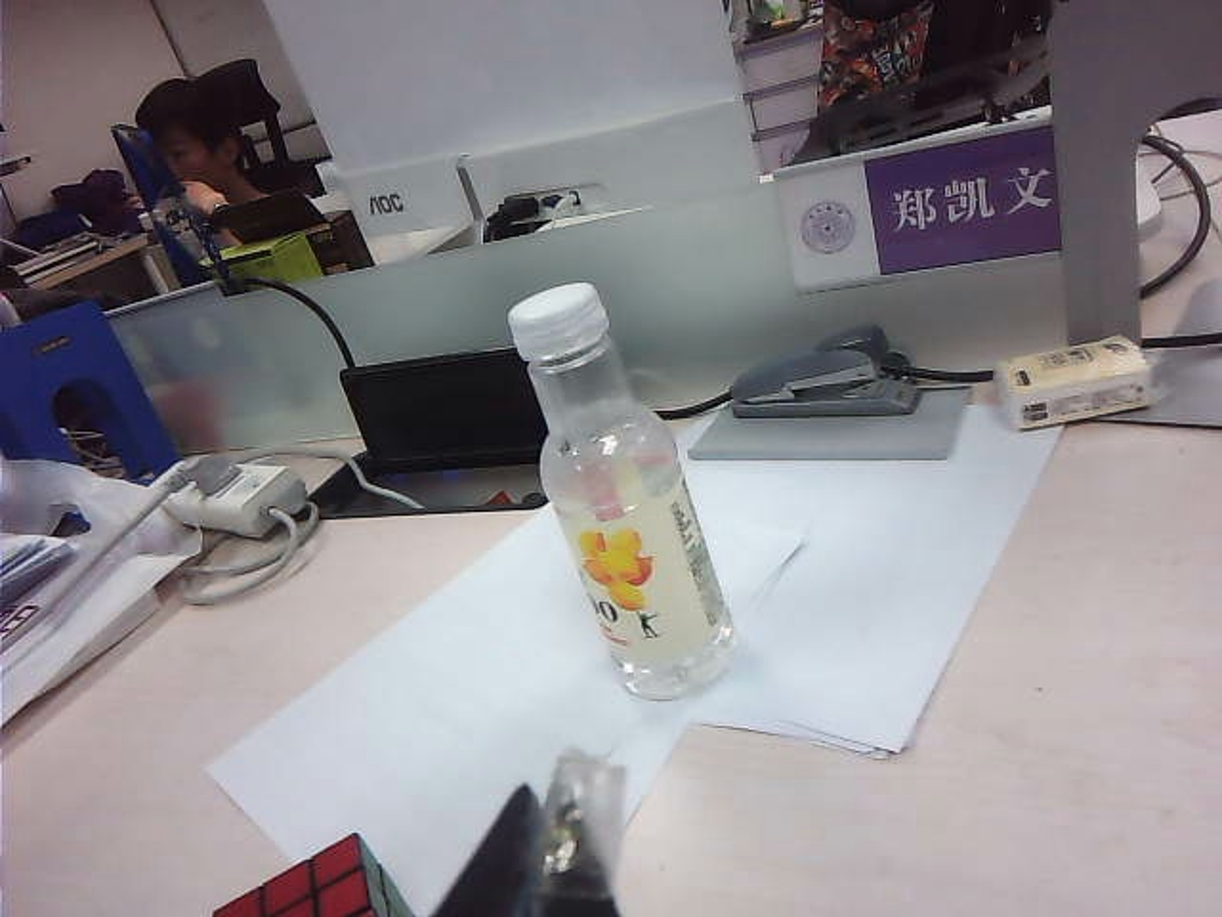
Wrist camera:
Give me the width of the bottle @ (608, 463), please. ~0.059 meters
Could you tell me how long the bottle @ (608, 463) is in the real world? ~0.200 meters
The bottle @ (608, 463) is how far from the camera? ~0.374 meters
